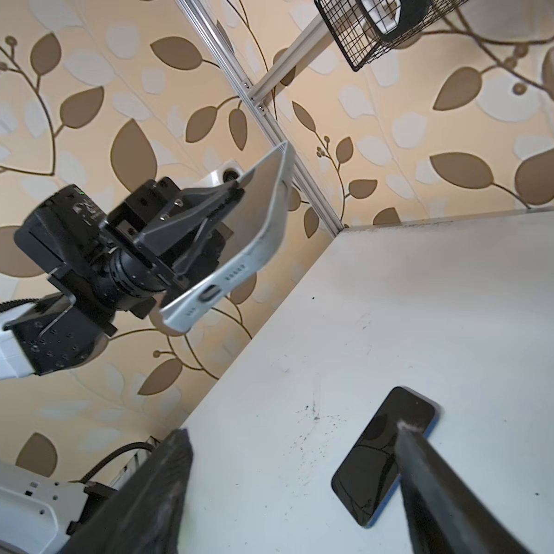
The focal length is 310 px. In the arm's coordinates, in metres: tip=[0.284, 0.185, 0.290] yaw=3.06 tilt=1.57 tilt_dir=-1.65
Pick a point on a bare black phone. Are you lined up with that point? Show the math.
Bare black phone: pixel (366, 476)
Spot straight below the gripper: below the image
Offset right in the image ≈ -0.092 m
Offset up in the image ≈ 0.162 m
Image right, in the arm's axes = (cos(yaw), sin(yaw)) = (cos(3.06), sin(3.06)) = (-0.997, 0.082)
Image up, in the arm's axes = (-sin(yaw), cos(yaw)) = (-0.082, -0.997)
Move = offset right × image right + offset up × image up = -0.092 × (-0.997, 0.082) + 0.162 × (-0.082, -0.997) = (0.078, -0.169) m
Target = tip + move = (0.284, 0.185) + (0.078, -0.169) = (0.362, 0.016) m
Length of the move = √(0.078² + (-0.169)²) = 0.186 m
Lined up (within 0.02 m)? 0.186 ≥ 0.02, so no
